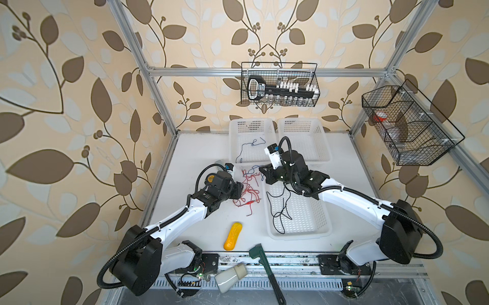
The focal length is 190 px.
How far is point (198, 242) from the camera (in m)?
0.846
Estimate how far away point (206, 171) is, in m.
0.788
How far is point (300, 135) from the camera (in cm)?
120.7
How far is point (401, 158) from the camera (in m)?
0.658
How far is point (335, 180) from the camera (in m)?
0.567
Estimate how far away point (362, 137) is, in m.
1.173
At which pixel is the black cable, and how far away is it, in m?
(285, 232), 0.822 m
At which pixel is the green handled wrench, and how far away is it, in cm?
(257, 251), 77.5 cm
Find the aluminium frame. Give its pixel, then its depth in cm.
(216, 263), 74.9 cm
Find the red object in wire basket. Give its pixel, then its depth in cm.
(382, 116), 81.6 cm
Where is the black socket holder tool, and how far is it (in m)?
(257, 88), 0.851 m
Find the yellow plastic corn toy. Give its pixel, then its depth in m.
(235, 231), 0.803 m
